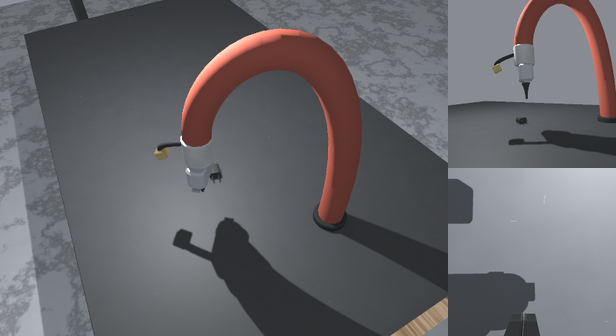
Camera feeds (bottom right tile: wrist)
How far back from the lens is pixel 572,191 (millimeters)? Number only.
205
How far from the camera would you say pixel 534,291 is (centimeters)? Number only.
26.0
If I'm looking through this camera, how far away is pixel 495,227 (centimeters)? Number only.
22.7
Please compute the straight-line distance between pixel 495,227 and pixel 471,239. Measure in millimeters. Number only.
32
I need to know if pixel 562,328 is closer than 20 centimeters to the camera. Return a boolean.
False
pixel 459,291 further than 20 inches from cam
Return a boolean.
False
